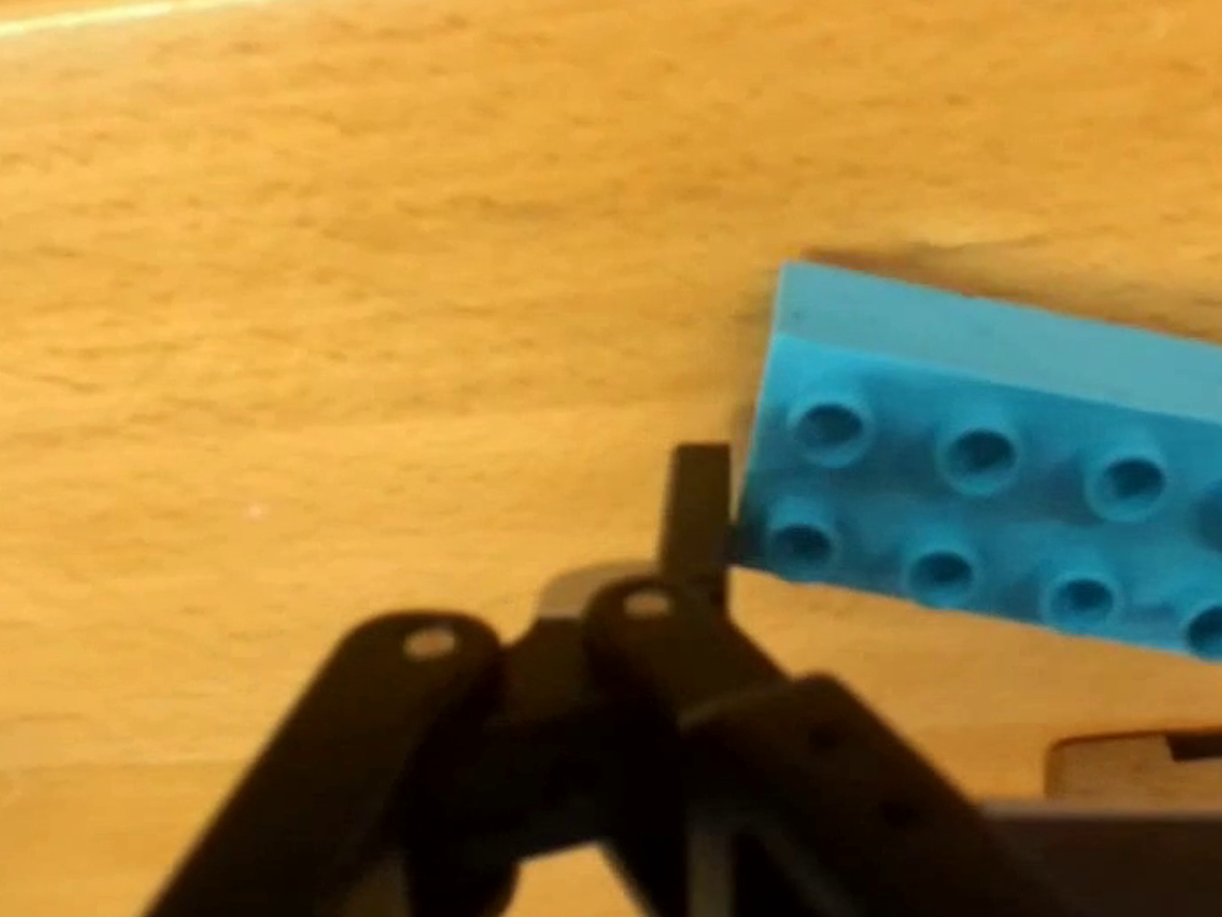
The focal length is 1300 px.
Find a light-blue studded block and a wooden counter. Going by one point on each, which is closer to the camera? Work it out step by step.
Light-blue studded block: at (1048, 497), depth ≈ 14.5 cm
Wooden counter: at (251, 258), depth ≈ 16.6 cm
Comparison: 14.5 < 16.6
Answer: light-blue studded block
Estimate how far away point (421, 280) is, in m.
0.166
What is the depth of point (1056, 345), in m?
0.148
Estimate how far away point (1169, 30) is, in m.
0.144
